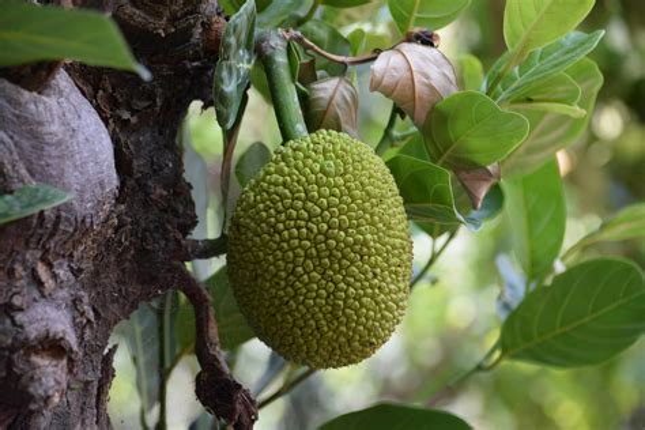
Question: Could a parallel gripper set to 0.27 feet close around the curled dry leaf located at 414,78? Write 1 for yes and 0 for no.
Answer: 1

Question: Estimate how far from the lens the green jackfruit located at 323,251 is. Roughly is fine. Use a full sentence.
Answer: Along the camera's viewing axis, the green jackfruit located at 323,251 is 4 feet out.

Question: How far into the scene is the twig located at 229,157, counting from the camera? Roughly is fine. Use a full sentence.
Answer: The range from the camera to the twig located at 229,157 is 5 feet.

Question: I'm trying to figure out if the green stem located at 280,85 or the green leaf located at 536,218 is closer to the camera. Which? Use a full sentence.
Answer: Between the green leaf located at 536,218 and the green stem located at 280,85, the nearer to the camera turns out to be the green stem.

Question: Tell me if the green leaf located at 536,218 is wider than 0.3 feet. Write 1 for yes and 0 for no.
Answer: 0

